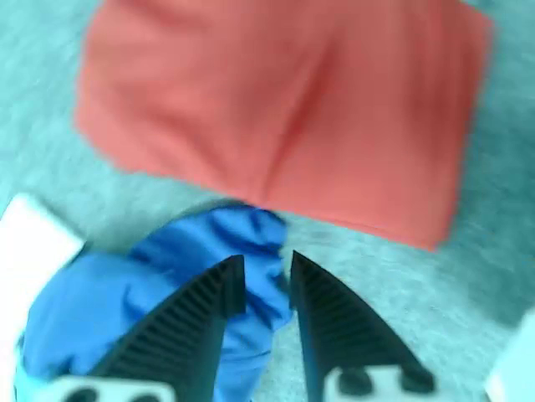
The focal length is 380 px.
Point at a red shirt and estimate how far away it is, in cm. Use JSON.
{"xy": [284, 110], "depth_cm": 19.3}
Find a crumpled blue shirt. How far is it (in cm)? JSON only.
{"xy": [151, 293], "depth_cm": 20.1}
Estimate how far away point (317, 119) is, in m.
0.193
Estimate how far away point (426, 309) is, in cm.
19.6
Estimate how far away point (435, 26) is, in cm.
16.6
